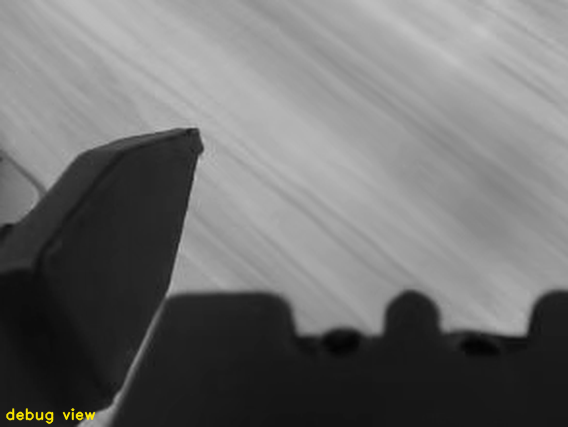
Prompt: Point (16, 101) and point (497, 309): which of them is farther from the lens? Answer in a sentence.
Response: As for point (16, 101) and point (497, 309), the farther away is point (16, 101).

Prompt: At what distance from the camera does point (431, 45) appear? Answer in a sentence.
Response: Along the camera's viewing axis, point (431, 45) is 353 mm out.

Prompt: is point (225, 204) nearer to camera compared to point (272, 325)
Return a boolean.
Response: false

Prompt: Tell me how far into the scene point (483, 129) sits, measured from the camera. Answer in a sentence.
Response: The distance between the lens and point (483, 129) is 334 mm.

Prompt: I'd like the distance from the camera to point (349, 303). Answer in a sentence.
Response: Looking through the camera, point (349, 303) is about 335 mm away.

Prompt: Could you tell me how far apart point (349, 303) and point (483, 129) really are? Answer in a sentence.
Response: The vector from point (349, 303) to point (483, 129) has a length of 132 mm.

